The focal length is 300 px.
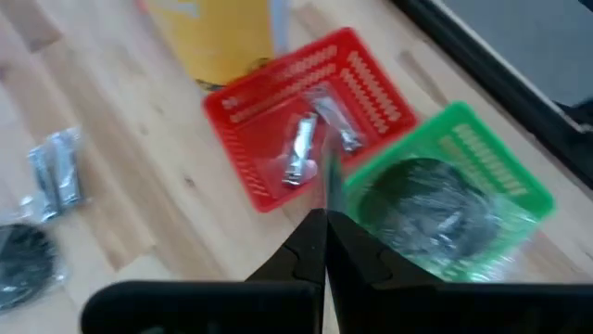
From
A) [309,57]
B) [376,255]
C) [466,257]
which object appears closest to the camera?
[376,255]

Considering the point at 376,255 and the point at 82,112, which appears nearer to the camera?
the point at 376,255

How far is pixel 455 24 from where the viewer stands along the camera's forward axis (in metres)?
0.319

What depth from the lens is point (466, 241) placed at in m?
0.229

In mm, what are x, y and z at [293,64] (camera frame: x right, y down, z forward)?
(-3, -95, 275)

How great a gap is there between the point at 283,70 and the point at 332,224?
21.5 cm

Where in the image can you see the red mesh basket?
[371,93]

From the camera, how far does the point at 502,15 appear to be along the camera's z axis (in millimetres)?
339

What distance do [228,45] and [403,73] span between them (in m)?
0.196

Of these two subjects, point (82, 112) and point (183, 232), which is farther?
point (82, 112)

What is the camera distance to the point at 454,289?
1.38 inches

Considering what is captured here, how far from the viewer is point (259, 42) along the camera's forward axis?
9.29 inches

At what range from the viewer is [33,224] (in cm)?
28.7

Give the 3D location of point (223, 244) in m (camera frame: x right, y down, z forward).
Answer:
(-0.068, 0.071, 0.281)

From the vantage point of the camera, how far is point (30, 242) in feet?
0.918

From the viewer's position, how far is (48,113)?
1.042ft

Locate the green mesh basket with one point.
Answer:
[482,153]

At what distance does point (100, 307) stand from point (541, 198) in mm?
294

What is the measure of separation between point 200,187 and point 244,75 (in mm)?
116
